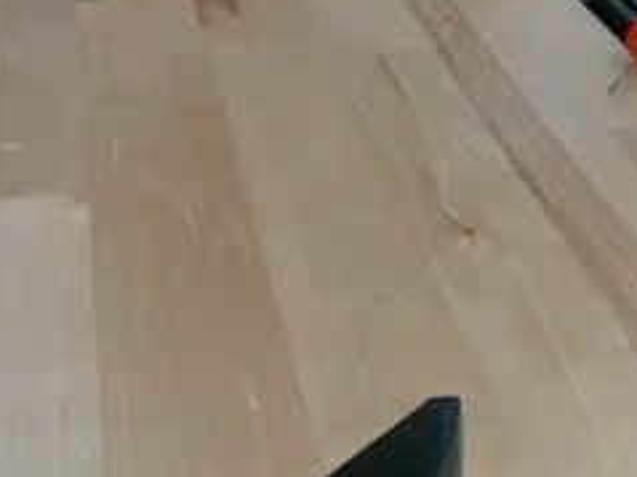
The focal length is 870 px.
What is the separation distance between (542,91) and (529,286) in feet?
0.412

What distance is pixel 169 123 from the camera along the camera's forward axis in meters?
0.325

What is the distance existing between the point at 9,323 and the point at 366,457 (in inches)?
7.08

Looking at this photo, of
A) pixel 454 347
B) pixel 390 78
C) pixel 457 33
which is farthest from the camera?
pixel 457 33

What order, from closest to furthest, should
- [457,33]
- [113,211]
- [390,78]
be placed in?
[113,211], [390,78], [457,33]

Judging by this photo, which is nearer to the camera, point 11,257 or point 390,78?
point 11,257

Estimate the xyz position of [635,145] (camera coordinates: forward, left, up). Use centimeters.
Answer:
(32.2, -12.3, 3.7)

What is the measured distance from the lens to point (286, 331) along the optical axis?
0.794 feet

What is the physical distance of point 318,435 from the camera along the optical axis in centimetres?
21.3

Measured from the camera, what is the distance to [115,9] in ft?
1.305

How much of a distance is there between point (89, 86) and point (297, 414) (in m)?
0.177

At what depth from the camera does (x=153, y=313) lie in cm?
24.8

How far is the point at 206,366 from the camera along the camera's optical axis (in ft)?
0.763

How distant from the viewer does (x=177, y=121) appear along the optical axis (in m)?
0.327

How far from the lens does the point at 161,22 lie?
0.388 m

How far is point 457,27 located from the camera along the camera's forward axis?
15.64 inches

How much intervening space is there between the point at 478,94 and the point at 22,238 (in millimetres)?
176

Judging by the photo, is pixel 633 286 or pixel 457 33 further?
pixel 457 33

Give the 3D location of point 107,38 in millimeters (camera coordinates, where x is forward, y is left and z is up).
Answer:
(375, 81, 79)

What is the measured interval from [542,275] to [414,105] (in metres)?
0.107

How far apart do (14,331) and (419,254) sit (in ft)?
0.370

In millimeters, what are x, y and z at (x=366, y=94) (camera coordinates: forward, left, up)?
(347, -20, 56)

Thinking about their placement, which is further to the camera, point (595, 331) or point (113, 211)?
point (113, 211)
